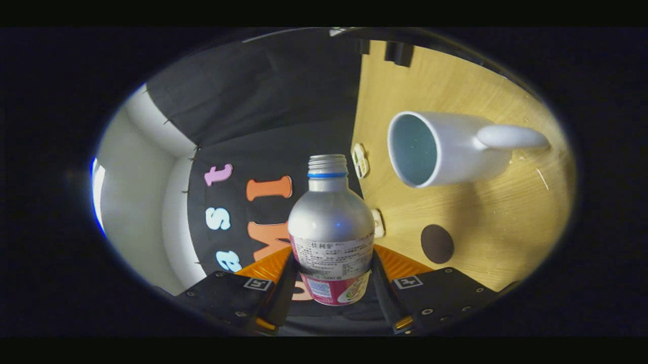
Query: Determine whether the silver bottle @ 332,227 is narrower than 2 centimeters. Reply YES or NO.
Result: NO
